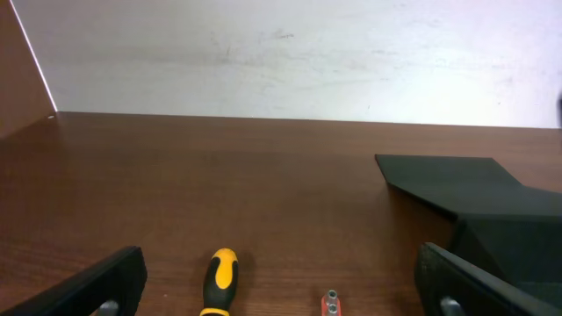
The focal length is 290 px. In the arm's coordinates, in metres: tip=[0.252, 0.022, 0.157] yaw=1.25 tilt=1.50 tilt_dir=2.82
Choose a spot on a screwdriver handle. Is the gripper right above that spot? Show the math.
Screwdriver handle: pixel (220, 280)
Where the gripper would land: below the picture
Offset right in the picture ~ -0.049 m
Offset up in the picture ~ 0.093 m
Picture right, in the arm's axes = (cos(yaw), sin(yaw)) = (cos(1.25), sin(1.25)) = (0.315, 0.949)
Picture up, in the arm's axes = (-sin(yaw), cos(yaw)) = (-0.949, 0.315)
Move = offset right * picture right + offset up * picture up = -0.049 * (0.315, 0.949) + 0.093 * (-0.949, 0.315) = (-0.104, -0.017) m
Goal = tip + move = (0.252, 0.022) + (-0.104, -0.017) = (0.148, 0.005) m
Distance to move = sqrt((-0.104)**2 + (-0.017)**2) = 0.105 m
Lined up (within 0.02 m)? 0.105 >= 0.02, so no
